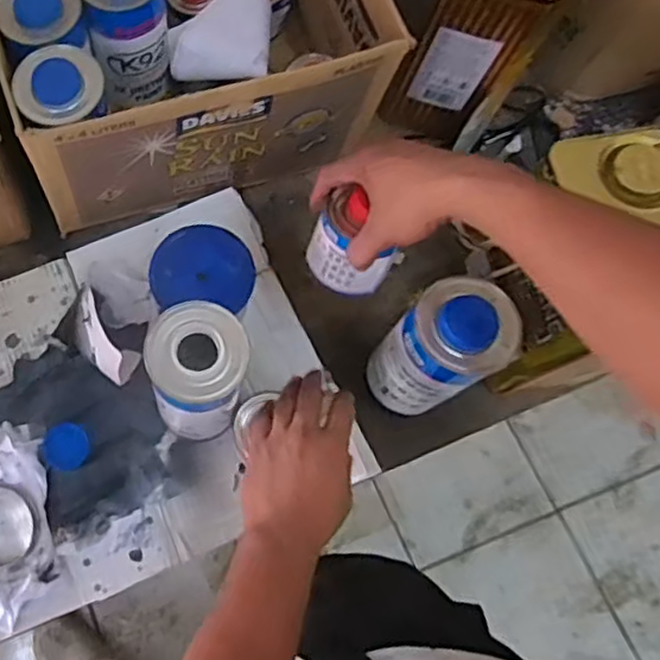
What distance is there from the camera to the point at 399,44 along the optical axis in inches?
25.32

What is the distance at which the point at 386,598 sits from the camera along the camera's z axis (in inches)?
28.59

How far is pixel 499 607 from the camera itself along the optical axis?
1.444 m

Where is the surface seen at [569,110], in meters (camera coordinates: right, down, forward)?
(0.269, -0.265, 0.889)

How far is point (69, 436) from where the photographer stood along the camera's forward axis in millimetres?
659

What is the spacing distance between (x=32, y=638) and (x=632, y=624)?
1.097 meters

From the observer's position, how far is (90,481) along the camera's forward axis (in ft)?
2.180

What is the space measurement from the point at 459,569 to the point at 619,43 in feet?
3.228

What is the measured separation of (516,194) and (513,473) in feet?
3.580

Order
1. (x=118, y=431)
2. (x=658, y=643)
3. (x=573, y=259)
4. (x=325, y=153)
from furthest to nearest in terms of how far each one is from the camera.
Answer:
(x=658, y=643) > (x=325, y=153) > (x=118, y=431) > (x=573, y=259)

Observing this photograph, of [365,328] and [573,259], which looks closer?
[573,259]

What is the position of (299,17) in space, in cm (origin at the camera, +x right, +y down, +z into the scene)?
(-4.2, -39.1, 84.2)

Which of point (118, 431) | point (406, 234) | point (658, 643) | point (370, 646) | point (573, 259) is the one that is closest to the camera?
point (573, 259)

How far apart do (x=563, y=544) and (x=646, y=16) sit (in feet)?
3.293

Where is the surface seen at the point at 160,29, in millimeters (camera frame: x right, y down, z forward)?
(-174, -311, 665)

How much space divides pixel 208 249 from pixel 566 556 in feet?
3.590

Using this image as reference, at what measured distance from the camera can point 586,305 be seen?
0.465 meters

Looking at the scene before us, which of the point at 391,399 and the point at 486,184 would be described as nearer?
the point at 486,184

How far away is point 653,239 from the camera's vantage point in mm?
447

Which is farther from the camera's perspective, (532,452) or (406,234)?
(532,452)

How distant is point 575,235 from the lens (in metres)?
0.460

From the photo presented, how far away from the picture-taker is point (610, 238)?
0.453 m

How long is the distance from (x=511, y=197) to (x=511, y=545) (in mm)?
1119
